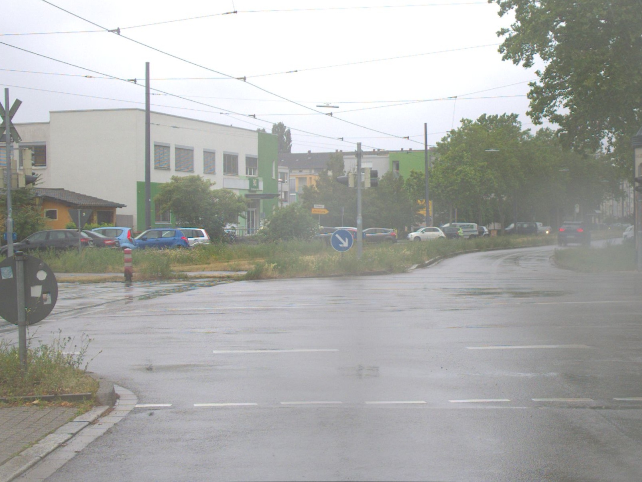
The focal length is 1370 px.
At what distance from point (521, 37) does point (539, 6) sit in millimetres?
2573

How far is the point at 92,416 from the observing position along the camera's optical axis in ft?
34.5

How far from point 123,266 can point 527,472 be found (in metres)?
34.1

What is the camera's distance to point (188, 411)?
1072cm

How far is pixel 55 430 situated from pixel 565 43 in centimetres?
4278

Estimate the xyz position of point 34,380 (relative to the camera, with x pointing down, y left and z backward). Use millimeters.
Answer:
(1142, 2374, -11397)

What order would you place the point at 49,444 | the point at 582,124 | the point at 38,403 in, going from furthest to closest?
the point at 582,124 > the point at 38,403 > the point at 49,444

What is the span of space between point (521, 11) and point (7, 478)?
161 feet

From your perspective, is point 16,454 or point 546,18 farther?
point 546,18

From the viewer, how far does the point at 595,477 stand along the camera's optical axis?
8.04 meters

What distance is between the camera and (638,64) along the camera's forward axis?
48.9 metres

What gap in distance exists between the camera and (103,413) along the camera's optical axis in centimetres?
1060

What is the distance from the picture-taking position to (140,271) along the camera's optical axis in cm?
4127

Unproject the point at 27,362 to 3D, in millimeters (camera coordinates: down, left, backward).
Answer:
(1029, 2513, -11794)

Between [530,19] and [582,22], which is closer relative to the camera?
[582,22]

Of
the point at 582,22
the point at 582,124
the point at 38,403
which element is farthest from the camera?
the point at 582,124

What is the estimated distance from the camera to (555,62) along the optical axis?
49793 millimetres

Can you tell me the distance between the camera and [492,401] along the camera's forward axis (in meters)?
11.2

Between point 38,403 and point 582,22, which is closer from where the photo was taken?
point 38,403

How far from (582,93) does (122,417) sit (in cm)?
5008

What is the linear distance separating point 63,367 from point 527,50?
43.1 meters

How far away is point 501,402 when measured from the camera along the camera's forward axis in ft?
37.0

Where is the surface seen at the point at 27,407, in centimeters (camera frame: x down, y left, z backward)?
(128, 228, -1070)
